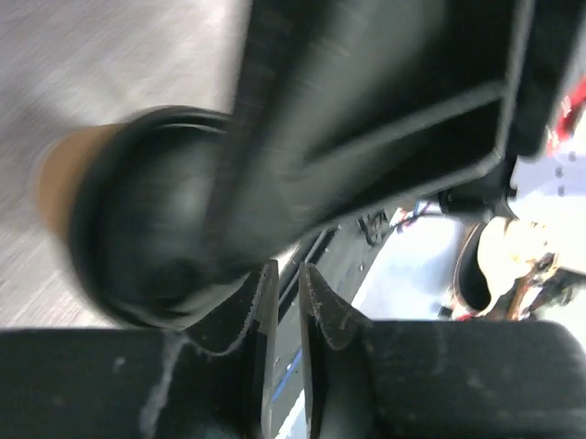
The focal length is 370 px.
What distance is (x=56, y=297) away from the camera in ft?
0.635

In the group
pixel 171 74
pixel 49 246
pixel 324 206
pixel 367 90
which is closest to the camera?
pixel 367 90

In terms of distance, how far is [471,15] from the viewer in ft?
0.222

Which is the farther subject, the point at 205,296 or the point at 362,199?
the point at 205,296

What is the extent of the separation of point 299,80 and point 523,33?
40 millimetres

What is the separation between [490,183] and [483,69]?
12.96 inches

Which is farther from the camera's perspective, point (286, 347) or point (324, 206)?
point (286, 347)

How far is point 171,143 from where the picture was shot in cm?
11.7

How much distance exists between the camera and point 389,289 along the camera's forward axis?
551 millimetres

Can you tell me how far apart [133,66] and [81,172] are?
0.370 feet

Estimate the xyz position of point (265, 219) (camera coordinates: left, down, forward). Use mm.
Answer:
(7, 0, 88)

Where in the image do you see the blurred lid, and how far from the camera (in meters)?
[146,230], 0.114 meters

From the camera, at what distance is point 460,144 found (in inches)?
3.71

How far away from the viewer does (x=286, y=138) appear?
0.073 metres

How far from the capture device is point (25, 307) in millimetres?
183

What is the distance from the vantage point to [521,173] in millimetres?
349

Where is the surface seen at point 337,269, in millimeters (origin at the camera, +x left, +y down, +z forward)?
(-50, 58, 415)

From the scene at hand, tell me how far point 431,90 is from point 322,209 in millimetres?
38
